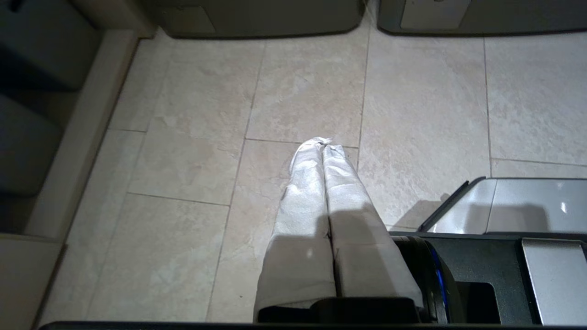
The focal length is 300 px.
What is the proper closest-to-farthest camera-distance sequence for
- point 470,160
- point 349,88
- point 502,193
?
point 502,193 → point 470,160 → point 349,88

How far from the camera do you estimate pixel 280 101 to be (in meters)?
0.953

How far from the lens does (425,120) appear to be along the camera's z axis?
85.6 cm

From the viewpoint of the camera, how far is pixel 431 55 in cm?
91.8

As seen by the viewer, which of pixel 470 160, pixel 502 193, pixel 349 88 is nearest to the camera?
pixel 502 193

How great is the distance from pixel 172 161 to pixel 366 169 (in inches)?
23.47

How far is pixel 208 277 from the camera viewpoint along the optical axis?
0.810 meters

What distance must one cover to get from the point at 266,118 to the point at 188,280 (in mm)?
519

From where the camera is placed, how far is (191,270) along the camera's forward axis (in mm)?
824

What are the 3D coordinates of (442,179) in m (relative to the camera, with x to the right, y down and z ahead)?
(0.406, 0.028, 0.797)

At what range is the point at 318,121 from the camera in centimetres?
91.0

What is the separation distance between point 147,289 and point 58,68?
0.757 meters

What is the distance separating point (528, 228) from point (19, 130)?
1.238 meters

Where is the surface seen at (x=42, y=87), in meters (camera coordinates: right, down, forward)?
(-0.869, -0.287, 1.049)

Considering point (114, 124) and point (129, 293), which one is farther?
point (114, 124)

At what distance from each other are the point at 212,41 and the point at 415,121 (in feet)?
2.438

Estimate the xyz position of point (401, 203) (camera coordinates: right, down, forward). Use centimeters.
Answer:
(29.4, 9.1, 79.6)

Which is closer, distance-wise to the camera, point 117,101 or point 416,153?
point 416,153

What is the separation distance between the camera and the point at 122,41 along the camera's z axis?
1072 millimetres

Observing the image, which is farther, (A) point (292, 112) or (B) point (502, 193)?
(A) point (292, 112)

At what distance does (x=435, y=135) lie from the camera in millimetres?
837

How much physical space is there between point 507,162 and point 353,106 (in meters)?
0.440

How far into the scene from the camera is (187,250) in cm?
84.4
